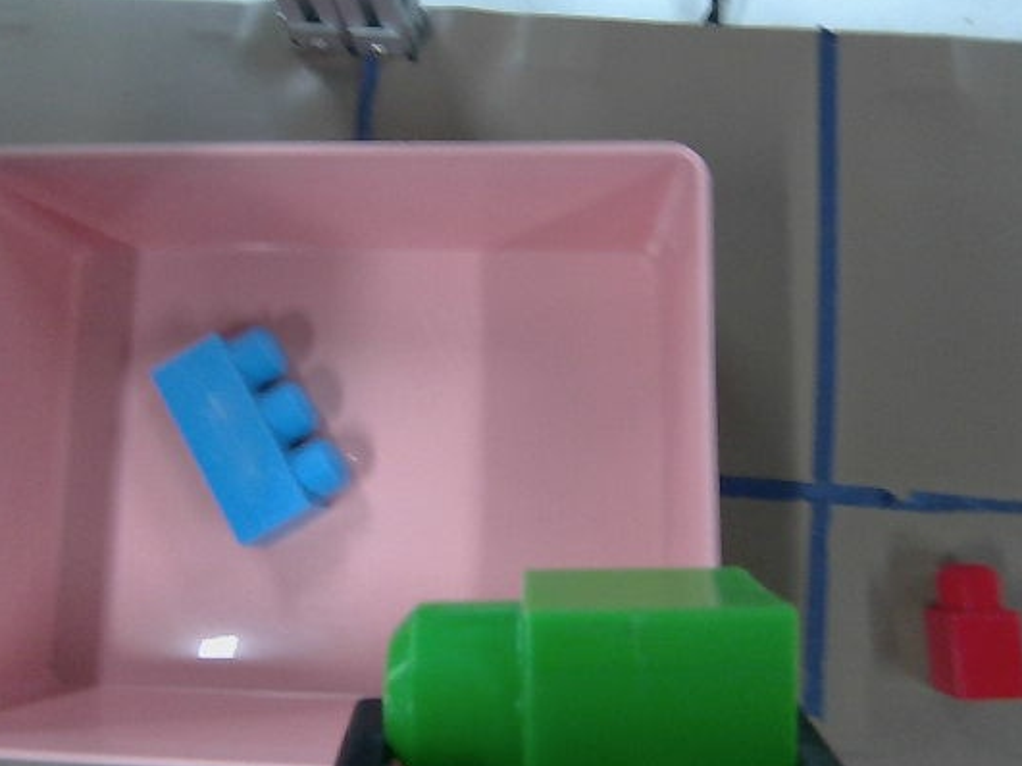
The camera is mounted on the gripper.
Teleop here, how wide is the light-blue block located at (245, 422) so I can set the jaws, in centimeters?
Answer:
~5.9 centimeters
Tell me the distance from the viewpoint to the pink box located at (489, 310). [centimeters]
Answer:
~45.3 centimeters
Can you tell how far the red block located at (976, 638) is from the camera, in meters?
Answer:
~0.389 meters
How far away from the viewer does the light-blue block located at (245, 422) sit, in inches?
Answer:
~16.5 inches
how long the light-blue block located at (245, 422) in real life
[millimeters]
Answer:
~98 millimeters
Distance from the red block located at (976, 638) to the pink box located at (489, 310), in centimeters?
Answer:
~26.8 centimeters
